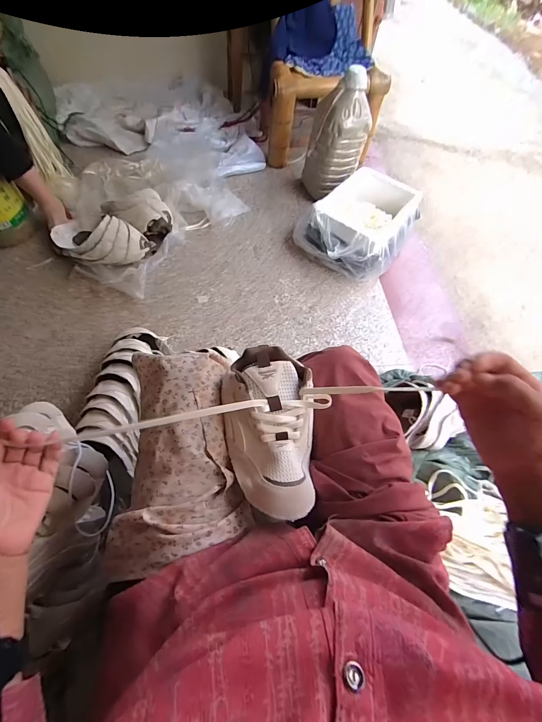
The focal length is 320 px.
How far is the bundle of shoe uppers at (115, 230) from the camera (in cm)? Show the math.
Opposite edges: (60, 253), (166, 204)
Actual size ≈ 39.6 cm
Size in the image = √((166 − 60)² + (253 − 204)²) = 117 px
Distance = focal length × actual size ÷ size in the image = 320 × 39.6 ÷ 117 = 108.3 cm
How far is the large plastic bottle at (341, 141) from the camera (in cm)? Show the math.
Opposite edges: (360, 64), (319, 199)
Actual size ≈ 52.2 cm
Size in the image = √((360 − 319)² + (199 − 64)²) = 141 px
Distance = focal length × actual size ÷ size in the image = 320 × 52.2 ÷ 141 = 118.5 cm
